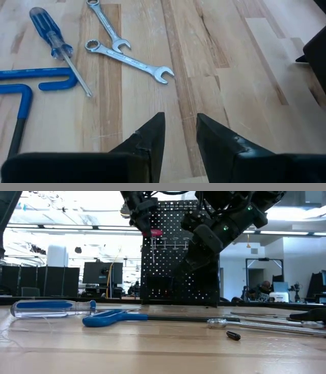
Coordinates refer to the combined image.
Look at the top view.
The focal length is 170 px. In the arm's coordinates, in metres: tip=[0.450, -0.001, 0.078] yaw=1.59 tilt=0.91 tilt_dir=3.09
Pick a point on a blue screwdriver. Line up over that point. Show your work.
Blue screwdriver: pixel (51, 35)
Going straight down, the gripper lands at: (168, 148)
Error right in the image ≈ -0.159 m
Error up in the image ≈ 0.138 m
Image right, in the arm's axes = (cos(yaw), sin(yaw)) = (cos(1.59), sin(1.59)) = (-0.019, 1.000)
Image up, in the arm's axes = (-sin(yaw), cos(yaw)) = (-1.000, -0.019)
Move = error right * image right + error up * image up = -0.159 * (-0.019, 1.000) + 0.138 * (-1.000, -0.019) = (-0.135, -0.162) m
New position = tip + move = (0.450, -0.001) + (-0.135, -0.162) = (0.315, -0.163) m
Length of the move = sqrt((-0.135)^2 + (-0.162)^2) = 0.211 m
Lined up to begin with (within 0.02 m)? 0.211 >= 0.02, so no
